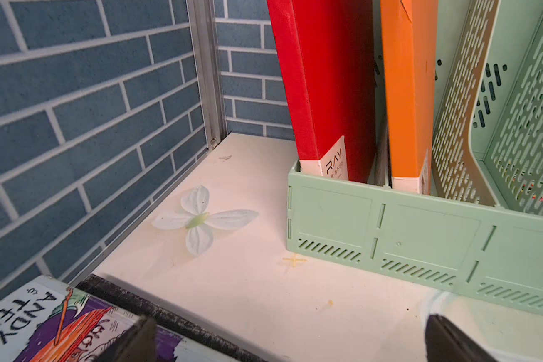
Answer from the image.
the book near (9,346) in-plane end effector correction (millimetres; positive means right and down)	[-170, 79]
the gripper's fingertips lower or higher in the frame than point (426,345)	higher
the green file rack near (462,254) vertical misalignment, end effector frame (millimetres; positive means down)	76
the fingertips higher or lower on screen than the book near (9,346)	higher
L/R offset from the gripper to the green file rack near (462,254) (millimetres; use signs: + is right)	140
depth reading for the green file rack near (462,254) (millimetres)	227
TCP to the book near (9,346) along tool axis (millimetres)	41
